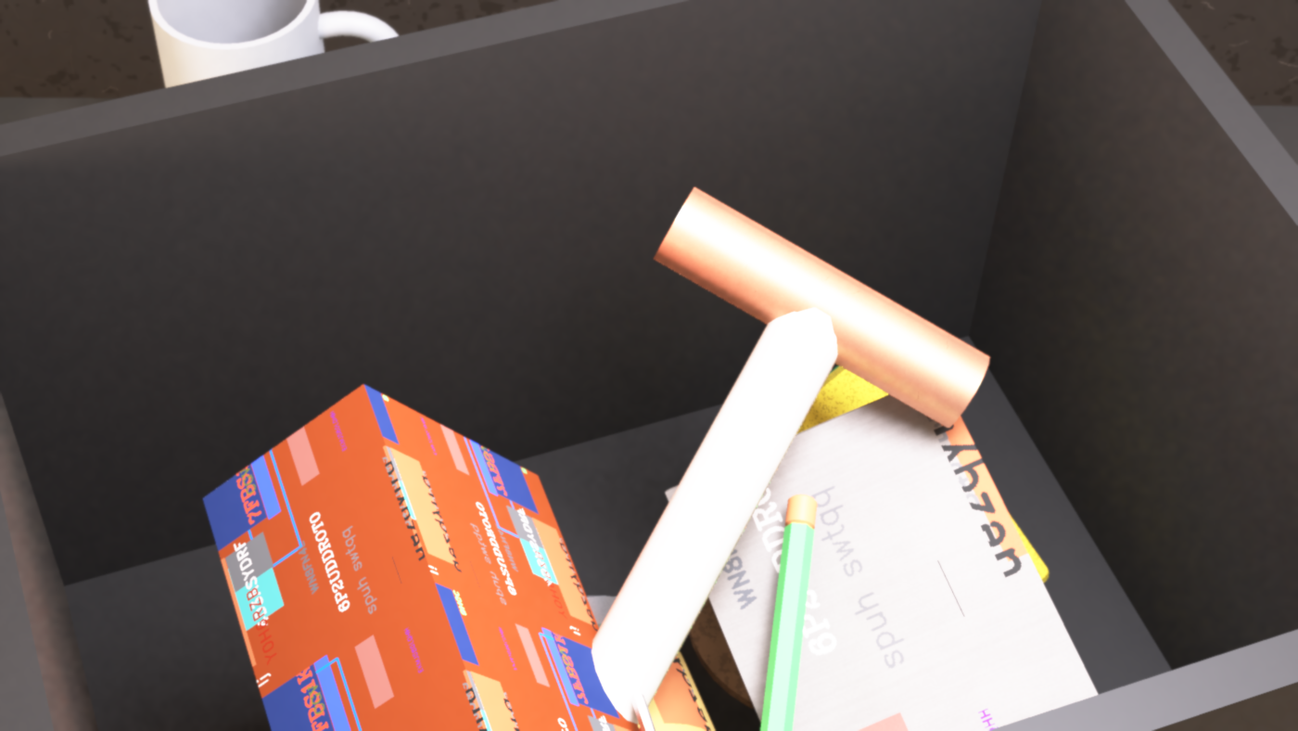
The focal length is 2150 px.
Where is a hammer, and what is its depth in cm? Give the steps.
Pixel: (761, 418)
Edge pixels: (604, 689), (843, 274)
Size in pixels = √((843 − 604)² + (689 − 274)²) = 479 px
Actual size ≈ 15.3 cm
Depth = focal length × actual size / size in pixels = 2150 × 15.3 / 479 = 68.7 cm
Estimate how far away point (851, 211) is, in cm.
79.9
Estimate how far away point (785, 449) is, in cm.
67.8
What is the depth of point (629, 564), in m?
0.81
